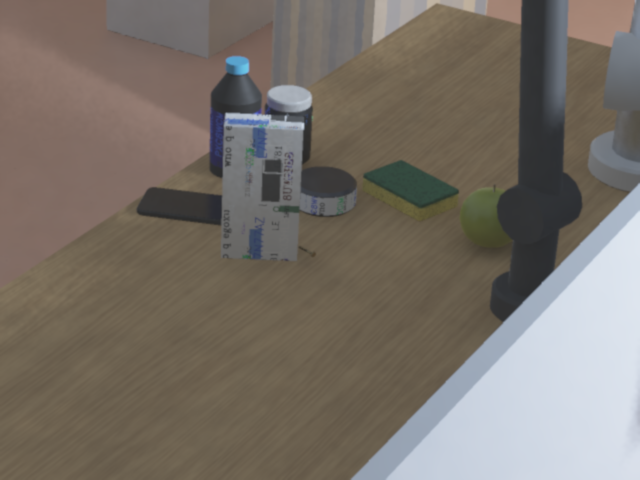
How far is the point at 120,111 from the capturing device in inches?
158.01

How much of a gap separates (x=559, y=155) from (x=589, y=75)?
77.4 cm

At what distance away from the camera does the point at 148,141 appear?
3.886 m

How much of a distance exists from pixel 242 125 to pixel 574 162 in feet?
1.897

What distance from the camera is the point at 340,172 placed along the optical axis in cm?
232.8

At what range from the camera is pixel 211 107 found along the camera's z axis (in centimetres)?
234.4

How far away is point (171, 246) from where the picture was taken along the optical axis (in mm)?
2205

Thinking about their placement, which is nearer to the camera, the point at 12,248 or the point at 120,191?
the point at 12,248

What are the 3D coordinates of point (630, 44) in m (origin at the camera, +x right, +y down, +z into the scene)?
(0.411, -0.259, 2.346)

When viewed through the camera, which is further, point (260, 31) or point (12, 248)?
point (260, 31)

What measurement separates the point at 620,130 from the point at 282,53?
1.398 m

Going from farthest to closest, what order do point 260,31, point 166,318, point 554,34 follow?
point 260,31 > point 166,318 > point 554,34

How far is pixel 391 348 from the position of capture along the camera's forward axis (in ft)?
6.638

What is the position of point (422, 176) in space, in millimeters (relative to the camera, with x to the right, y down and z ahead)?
(136, -84, 2350)

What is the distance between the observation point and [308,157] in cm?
241.8

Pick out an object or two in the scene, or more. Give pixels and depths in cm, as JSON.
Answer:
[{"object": "sponge", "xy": [410, 190], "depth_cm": 231.3}, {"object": "box", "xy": [261, 186], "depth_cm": 213.7}]

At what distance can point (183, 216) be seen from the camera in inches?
88.99

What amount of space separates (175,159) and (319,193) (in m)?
1.576
